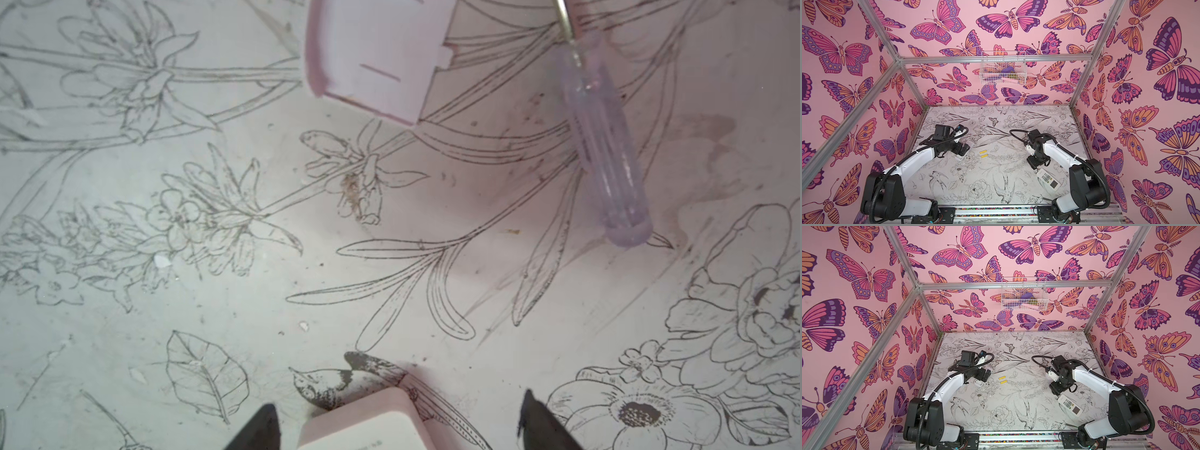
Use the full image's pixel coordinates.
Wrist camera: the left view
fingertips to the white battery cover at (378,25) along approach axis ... 69 mm
